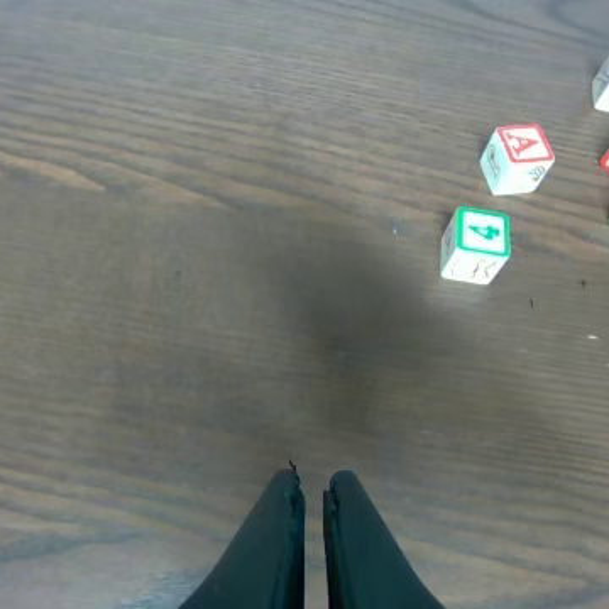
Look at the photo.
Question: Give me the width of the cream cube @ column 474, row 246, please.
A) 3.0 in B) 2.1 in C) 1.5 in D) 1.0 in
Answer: C

